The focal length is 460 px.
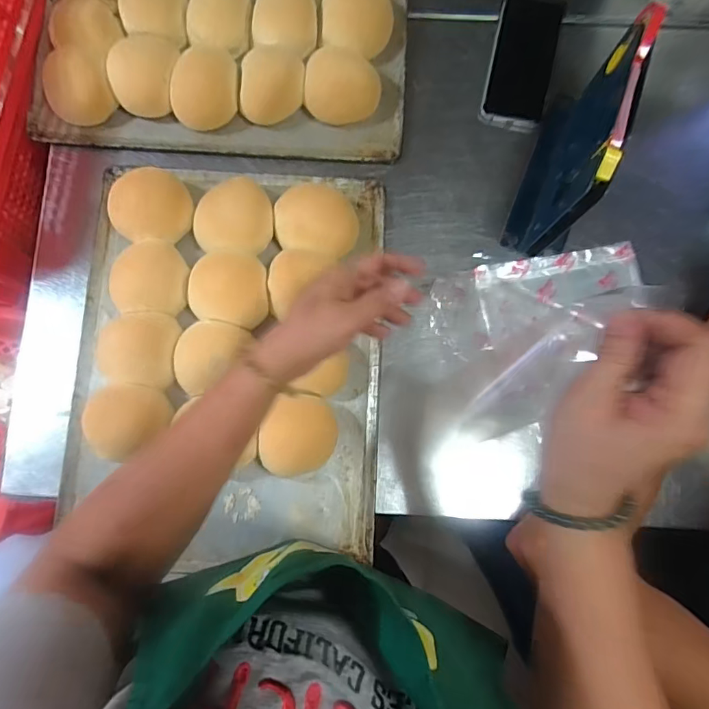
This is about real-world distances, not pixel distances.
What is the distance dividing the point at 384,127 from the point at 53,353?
478 millimetres

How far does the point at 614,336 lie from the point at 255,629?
0.814 ft

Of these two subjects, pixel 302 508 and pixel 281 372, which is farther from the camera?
pixel 302 508

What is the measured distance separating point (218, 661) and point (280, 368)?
18.9cm

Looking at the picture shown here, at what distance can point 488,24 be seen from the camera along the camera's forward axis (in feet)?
2.060

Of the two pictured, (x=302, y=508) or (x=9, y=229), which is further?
(x=9, y=229)

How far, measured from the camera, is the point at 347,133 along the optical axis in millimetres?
577

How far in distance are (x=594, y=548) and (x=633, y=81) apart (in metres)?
0.419

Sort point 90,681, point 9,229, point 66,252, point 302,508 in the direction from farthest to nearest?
point 9,229, point 66,252, point 302,508, point 90,681

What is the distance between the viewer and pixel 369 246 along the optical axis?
1.802ft

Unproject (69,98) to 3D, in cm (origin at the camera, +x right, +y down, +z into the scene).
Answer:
(-32.6, -29.2, 51.9)

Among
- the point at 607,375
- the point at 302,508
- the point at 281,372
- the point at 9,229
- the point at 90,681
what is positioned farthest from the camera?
the point at 9,229

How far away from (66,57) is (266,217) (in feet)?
0.962

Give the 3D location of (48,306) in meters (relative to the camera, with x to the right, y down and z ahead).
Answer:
(-0.353, -0.055, 0.510)

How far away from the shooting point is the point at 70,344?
521 millimetres

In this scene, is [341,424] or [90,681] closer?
[90,681]

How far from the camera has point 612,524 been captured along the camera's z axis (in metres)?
0.265

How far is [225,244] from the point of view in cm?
49.0

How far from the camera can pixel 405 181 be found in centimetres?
57.6

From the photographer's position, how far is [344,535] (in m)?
0.474

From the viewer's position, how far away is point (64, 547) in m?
0.263

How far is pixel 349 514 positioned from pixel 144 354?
0.269m

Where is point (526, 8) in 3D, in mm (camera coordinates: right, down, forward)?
(214, -435, 627)
